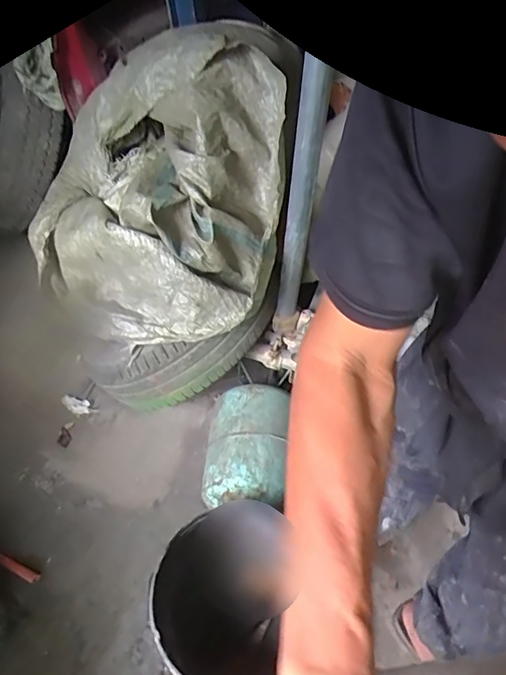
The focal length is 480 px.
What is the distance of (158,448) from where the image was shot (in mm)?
1329

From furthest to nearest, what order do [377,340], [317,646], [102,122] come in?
1. [102,122]
2. [377,340]
3. [317,646]

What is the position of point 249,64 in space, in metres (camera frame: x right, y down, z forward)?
(-0.007, -0.489, 0.868)

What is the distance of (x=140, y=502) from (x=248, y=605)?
418 mm

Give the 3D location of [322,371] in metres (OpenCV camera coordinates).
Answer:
(0.052, 0.025, 0.359)

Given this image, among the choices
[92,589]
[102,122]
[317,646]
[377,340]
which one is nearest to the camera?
[317,646]

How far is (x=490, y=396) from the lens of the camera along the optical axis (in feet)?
1.34

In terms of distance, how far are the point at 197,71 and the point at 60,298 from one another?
1.946 feet

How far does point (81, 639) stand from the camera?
1054 mm

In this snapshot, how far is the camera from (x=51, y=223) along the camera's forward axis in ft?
3.37

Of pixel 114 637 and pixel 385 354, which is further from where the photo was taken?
pixel 114 637

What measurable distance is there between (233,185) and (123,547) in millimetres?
881

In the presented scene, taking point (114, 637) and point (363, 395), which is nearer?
point (363, 395)

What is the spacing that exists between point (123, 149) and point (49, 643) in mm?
1067

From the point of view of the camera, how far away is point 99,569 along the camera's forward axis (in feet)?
3.73

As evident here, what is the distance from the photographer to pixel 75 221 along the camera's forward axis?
0.97 meters

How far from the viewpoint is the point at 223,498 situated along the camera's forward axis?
105.7 centimetres

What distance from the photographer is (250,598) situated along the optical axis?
95.0 centimetres

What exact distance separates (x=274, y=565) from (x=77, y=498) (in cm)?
54.3

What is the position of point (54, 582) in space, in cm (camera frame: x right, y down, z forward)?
(-45.6, 56.1, 110.9)

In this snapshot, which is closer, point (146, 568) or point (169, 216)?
point (169, 216)

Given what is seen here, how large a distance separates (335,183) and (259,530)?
2.690ft

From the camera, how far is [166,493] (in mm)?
1250
